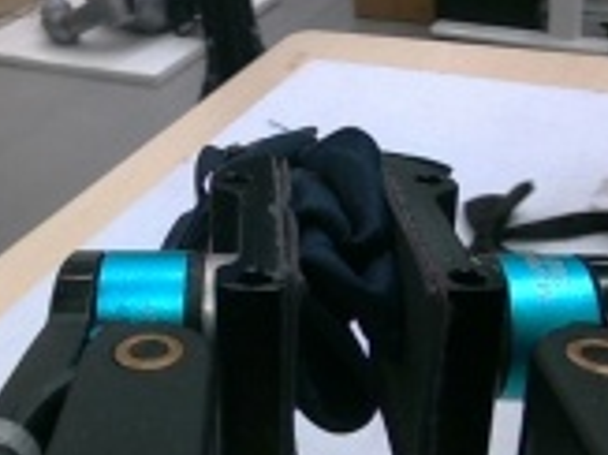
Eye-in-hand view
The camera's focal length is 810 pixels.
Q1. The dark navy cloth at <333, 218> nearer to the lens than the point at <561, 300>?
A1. no

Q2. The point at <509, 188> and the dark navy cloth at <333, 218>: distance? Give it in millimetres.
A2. 449 millimetres

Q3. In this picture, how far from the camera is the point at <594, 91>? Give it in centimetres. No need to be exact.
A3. 65 centimetres

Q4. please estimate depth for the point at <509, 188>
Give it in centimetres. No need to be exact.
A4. 54 centimetres

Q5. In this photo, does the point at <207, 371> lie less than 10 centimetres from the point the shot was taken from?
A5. yes

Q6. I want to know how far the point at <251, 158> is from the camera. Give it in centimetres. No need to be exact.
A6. 12 centimetres

